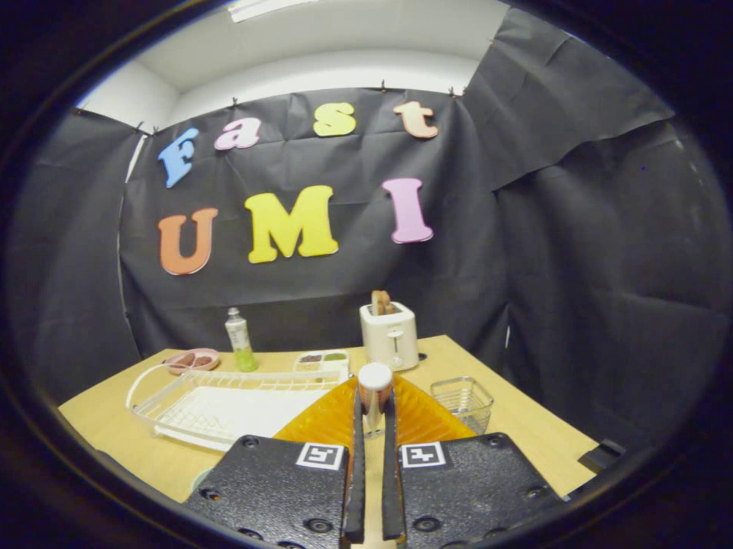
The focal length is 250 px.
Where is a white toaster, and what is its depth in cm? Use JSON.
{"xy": [389, 335], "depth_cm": 57.2}
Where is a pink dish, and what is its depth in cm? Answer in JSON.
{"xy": [192, 360], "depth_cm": 59.2}
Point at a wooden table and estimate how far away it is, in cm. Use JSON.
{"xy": [537, 435], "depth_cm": 23.3}
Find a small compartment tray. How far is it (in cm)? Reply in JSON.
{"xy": [323, 359], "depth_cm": 67.7}
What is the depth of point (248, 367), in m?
0.605
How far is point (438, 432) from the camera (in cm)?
7.4
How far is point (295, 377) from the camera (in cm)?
47.1
